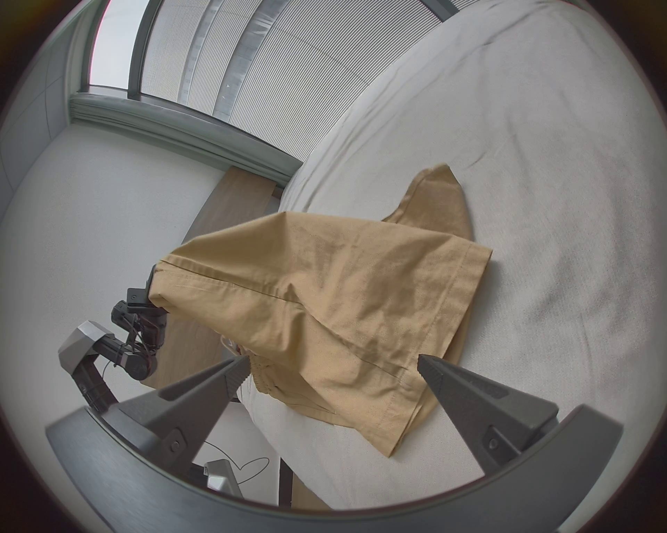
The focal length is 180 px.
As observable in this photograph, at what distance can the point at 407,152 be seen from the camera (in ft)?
0.878

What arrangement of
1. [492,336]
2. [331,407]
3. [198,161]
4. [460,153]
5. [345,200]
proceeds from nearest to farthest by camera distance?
[492,336] < [460,153] < [331,407] < [345,200] < [198,161]

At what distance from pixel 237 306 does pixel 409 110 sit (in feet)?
1.658

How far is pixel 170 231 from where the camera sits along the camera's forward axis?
0.855 meters

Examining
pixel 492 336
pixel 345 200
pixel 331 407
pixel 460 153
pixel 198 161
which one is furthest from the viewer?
pixel 198 161

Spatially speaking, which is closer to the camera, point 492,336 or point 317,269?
point 492,336

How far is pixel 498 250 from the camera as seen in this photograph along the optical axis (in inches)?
4.85

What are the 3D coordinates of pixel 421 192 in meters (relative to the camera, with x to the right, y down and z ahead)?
(0.101, -0.084, 0.182)

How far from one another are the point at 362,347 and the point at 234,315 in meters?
0.170

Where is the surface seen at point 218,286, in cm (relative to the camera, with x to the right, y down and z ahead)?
(-16.1, 2.7, 22.6)

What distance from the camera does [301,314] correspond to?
0.228 meters

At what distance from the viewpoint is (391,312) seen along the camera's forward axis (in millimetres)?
141

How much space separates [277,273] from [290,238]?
0.054 meters

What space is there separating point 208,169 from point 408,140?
59.55 inches

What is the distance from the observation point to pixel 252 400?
49.1cm

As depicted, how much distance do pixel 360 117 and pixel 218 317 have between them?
2.501 ft

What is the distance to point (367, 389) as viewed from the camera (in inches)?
5.75

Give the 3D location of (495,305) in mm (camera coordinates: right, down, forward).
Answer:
(133, 32, 114)

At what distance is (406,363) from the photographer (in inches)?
4.91

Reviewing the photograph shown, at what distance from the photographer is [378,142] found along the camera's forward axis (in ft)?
1.190

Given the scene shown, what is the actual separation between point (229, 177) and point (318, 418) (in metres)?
1.473

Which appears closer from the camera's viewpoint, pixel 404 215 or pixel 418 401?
pixel 418 401

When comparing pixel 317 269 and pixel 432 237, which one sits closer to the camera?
pixel 432 237
